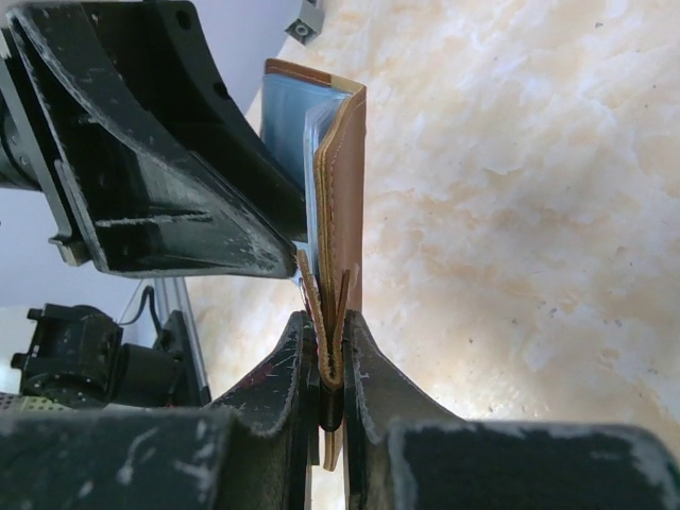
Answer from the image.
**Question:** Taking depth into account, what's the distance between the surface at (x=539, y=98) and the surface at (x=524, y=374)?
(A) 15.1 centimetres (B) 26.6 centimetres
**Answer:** (A)

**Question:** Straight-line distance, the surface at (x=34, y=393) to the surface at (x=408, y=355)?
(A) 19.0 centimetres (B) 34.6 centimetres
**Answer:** (B)

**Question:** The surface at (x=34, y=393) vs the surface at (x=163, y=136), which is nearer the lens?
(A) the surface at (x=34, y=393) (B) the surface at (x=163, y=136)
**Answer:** (B)

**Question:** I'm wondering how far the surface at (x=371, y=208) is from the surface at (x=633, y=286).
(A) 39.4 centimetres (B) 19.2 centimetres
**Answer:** (B)

